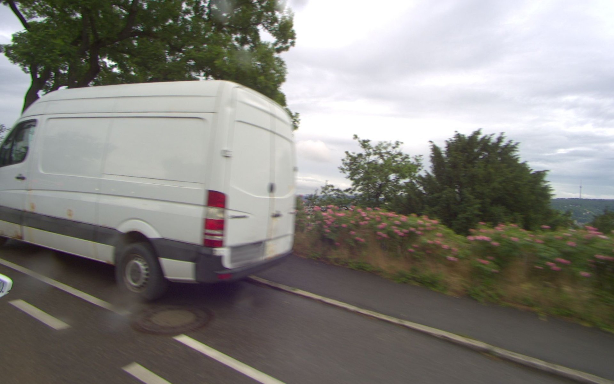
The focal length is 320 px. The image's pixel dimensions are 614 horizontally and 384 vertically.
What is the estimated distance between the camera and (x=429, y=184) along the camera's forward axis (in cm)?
1308

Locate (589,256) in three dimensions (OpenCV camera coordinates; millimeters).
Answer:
(4326, 828, 4860)

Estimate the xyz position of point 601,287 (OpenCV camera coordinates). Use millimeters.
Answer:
(4657, 1323, 5021)

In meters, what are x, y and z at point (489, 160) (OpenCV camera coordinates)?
(7.53, -1.61, 13.13)

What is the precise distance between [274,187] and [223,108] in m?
1.21

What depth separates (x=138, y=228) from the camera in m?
3.65

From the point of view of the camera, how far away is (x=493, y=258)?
17.5 ft

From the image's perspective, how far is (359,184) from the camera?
23576 mm

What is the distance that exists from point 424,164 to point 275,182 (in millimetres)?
21442

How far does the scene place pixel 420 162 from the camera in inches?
906

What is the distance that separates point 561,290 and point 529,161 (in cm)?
800

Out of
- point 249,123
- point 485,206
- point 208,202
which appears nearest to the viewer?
point 208,202

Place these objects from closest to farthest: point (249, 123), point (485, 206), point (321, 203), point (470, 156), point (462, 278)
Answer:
point (249, 123), point (462, 278), point (485, 206), point (470, 156), point (321, 203)

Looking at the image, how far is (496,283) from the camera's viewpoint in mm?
5352

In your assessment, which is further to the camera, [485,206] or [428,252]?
[485,206]

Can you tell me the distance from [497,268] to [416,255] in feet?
4.44

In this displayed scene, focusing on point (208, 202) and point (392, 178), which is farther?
point (392, 178)

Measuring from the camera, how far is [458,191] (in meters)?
14.4

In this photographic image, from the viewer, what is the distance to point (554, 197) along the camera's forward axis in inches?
457

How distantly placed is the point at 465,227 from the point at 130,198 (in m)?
10.9

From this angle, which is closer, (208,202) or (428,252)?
(208,202)

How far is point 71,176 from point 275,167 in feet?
8.95

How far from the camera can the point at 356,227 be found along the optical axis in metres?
7.16
